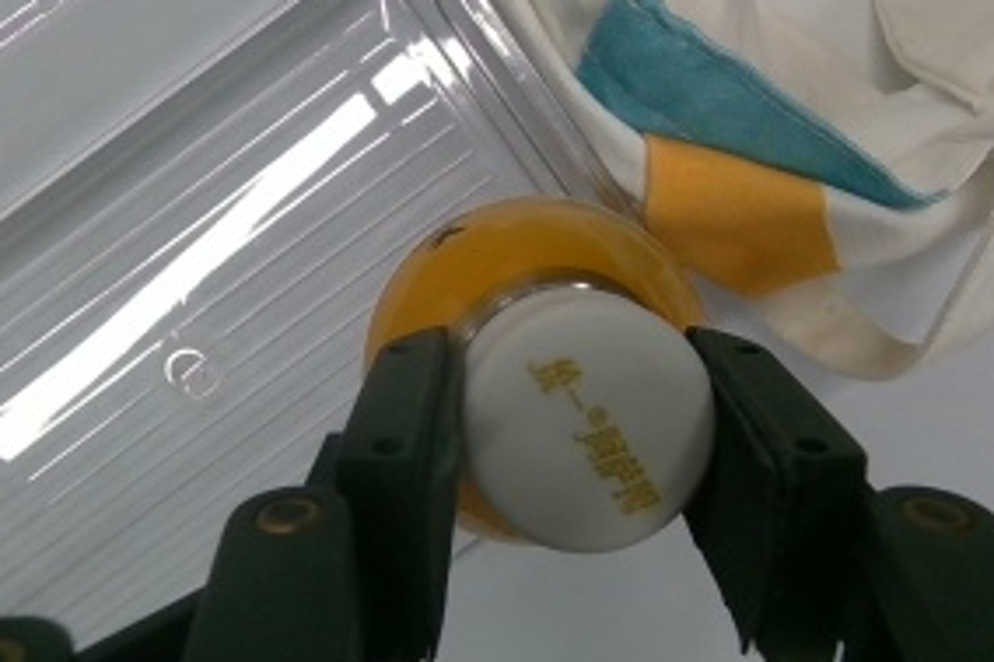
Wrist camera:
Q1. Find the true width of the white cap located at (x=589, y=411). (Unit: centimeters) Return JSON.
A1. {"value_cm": 3.0}

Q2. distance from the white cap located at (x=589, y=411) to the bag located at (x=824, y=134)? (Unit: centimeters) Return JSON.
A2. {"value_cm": 10.7}

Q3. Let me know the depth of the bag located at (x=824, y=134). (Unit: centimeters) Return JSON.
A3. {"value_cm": 16.3}

